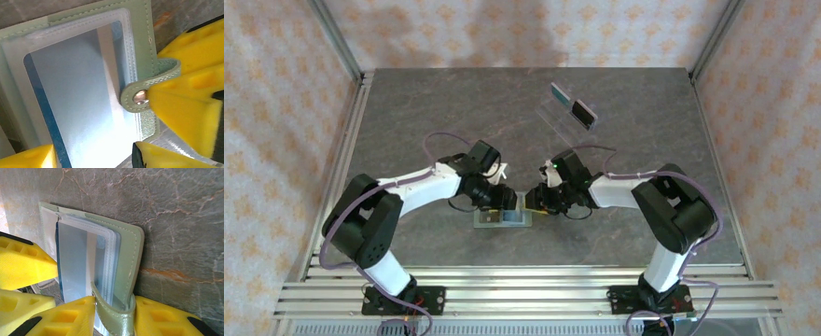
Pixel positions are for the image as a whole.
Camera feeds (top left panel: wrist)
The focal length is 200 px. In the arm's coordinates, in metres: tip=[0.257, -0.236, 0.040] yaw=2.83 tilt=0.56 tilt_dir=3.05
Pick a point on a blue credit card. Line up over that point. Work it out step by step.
Blue credit card: at (86, 109)
Spot straight below the gripper: (79, 134)
Error right in the picture ≈ 0.005 m
Error up in the picture ≈ 0.013 m
Picture right, in the arm's axes = (cos(yaw), sin(yaw)) = (cos(2.83), sin(2.83)) = (-0.952, 0.307)
Picture up, in the arm's axes = (-sin(yaw), cos(yaw)) = (-0.307, -0.952)
Move = error right · picture right + error up · picture up = 0.005 · (-0.952, 0.307) + 0.013 · (-0.307, -0.952) = (-0.009, -0.011) m
New position = tip + move = (0.257, -0.236) + (-0.009, -0.011) = (0.248, -0.247) m
Distance to move = √((-0.009)² + (-0.011)²) = 0.014 m
Already lined up (within 0.02 m)? 0.014 < 0.02, so yes
